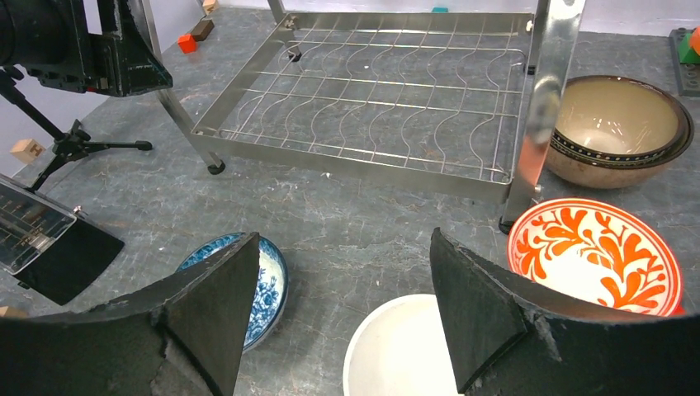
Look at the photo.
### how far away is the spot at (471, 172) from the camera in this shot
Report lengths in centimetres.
41.2 centimetres

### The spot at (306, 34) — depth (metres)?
0.654 metres

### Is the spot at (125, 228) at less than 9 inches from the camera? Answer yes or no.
no

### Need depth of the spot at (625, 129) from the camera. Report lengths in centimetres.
35.6 centimetres

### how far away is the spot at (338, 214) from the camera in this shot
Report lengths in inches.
16.1 inches

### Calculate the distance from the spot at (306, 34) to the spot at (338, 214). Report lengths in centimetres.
40.9 centimetres

